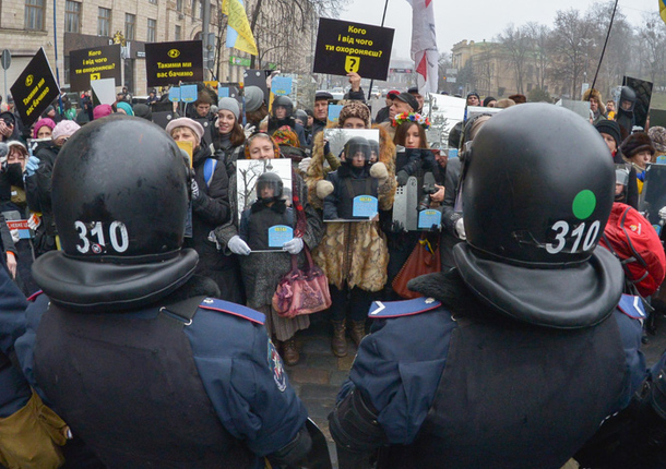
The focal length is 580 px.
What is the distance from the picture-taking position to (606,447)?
6.89 feet

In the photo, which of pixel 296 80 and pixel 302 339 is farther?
pixel 296 80

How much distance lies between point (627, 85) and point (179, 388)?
9892 millimetres

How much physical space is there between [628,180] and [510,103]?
2838 mm

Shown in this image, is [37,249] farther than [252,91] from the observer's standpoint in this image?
No

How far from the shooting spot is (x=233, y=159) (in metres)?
5.40

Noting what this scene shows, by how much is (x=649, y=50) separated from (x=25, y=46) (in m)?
45.4

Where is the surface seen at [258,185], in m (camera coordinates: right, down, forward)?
(-0.58, -0.37, 4.45)

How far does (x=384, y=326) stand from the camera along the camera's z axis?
180 centimetres

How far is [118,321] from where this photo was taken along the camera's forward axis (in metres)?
1.73

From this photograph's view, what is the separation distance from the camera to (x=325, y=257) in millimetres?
4945

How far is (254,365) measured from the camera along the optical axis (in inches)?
70.9

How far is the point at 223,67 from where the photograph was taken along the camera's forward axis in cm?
5369

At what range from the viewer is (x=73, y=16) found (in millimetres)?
32438

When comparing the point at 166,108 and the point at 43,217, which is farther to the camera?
the point at 166,108

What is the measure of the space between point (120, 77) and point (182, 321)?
7.91 meters

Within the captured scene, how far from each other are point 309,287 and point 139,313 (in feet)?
9.83

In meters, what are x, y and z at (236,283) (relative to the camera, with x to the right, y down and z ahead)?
(-0.83, 0.42, 4.95)

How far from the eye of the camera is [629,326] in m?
1.84

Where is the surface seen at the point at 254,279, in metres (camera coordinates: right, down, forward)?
(-0.63, 0.37, 4.70)

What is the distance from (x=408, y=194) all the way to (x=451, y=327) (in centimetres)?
351

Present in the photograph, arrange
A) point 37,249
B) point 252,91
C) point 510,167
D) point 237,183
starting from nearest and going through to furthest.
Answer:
point 510,167, point 237,183, point 37,249, point 252,91

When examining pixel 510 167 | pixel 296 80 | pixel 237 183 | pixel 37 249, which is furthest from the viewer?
pixel 296 80
